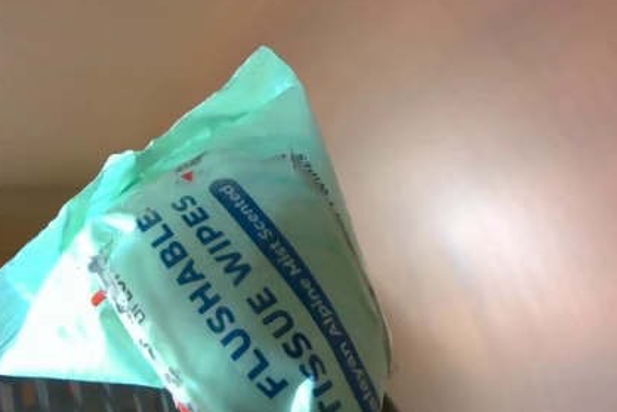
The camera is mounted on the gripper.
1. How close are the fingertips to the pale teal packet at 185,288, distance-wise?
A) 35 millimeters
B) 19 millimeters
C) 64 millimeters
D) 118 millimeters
A
